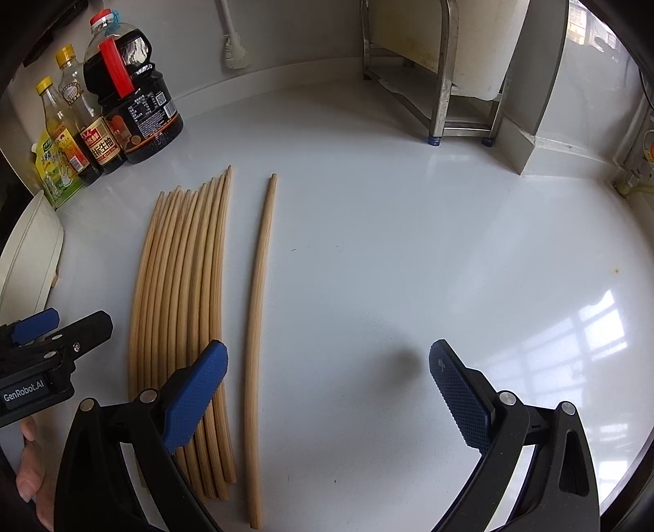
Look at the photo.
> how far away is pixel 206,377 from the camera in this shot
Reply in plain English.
Pixel 206,377 is at a depth of 9.0 centimetres.
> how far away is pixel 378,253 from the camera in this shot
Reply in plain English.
Pixel 378,253 is at a depth of 14.8 centimetres.
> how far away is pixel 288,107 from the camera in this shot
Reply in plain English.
Pixel 288,107 is at a depth of 25.8 centimetres.
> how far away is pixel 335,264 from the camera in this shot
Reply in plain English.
Pixel 335,264 is at a depth of 14.7 centimetres.
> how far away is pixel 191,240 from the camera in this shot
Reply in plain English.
Pixel 191,240 is at a depth of 16.2 centimetres.
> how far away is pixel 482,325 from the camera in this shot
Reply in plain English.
Pixel 482,325 is at a depth of 12.2 centimetres.
